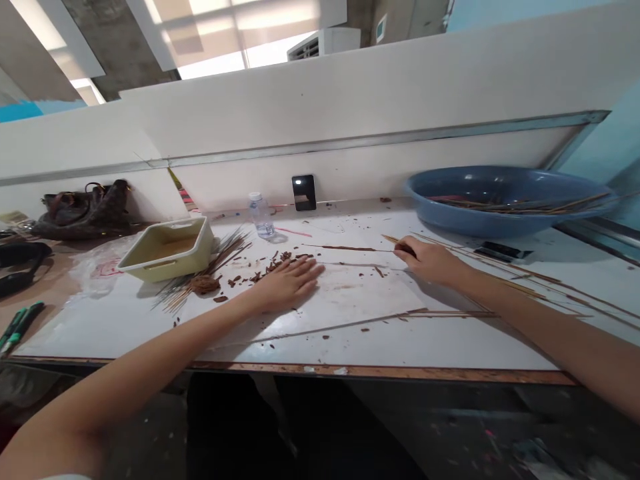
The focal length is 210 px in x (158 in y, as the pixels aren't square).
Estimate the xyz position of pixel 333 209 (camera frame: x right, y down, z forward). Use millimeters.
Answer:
(44, -153, 792)

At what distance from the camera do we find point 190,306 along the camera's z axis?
1.320 feet

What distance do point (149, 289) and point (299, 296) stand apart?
0.394m

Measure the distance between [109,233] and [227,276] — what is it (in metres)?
0.621

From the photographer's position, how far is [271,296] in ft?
1.214

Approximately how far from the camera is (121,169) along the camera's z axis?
0.609 metres

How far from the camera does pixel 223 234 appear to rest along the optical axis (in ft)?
2.216

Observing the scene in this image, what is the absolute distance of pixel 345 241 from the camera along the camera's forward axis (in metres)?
0.602

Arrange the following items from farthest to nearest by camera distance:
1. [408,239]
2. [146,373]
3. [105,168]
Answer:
[105,168], [408,239], [146,373]

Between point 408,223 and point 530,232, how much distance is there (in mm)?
259

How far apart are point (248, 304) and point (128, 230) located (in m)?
0.799

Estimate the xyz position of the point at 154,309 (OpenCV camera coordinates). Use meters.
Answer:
(-0.366, 0.205, 0.400)

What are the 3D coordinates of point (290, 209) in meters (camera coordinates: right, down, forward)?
(-0.121, -0.165, 0.816)

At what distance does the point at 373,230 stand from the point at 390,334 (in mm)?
388

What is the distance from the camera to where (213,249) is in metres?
0.584

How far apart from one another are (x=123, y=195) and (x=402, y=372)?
3.398 ft

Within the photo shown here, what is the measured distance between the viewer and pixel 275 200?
0.870m

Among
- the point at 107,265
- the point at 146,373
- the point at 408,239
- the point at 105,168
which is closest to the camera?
the point at 146,373

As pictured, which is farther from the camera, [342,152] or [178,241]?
[342,152]

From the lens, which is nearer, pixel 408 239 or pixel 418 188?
pixel 408 239

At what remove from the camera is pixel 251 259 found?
534 millimetres

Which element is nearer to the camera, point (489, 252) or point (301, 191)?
point (489, 252)

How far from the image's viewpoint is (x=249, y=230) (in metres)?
0.687
